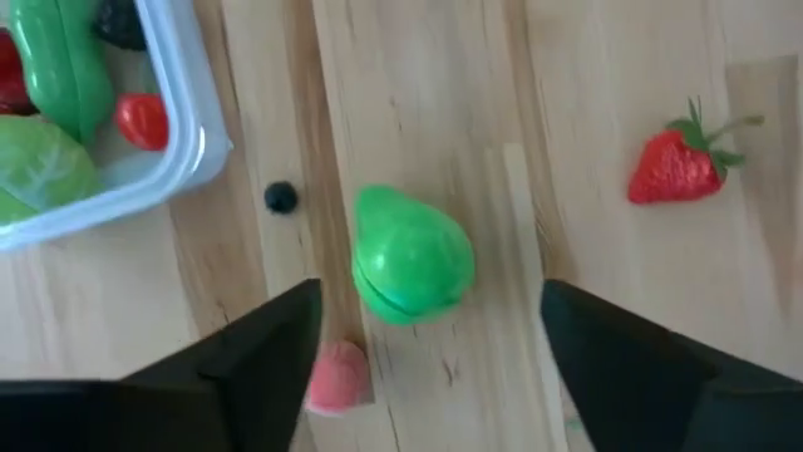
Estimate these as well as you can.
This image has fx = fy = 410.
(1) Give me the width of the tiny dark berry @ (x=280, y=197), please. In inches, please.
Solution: 0.6 inches.
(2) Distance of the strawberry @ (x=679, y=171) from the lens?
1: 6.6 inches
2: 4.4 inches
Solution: 1
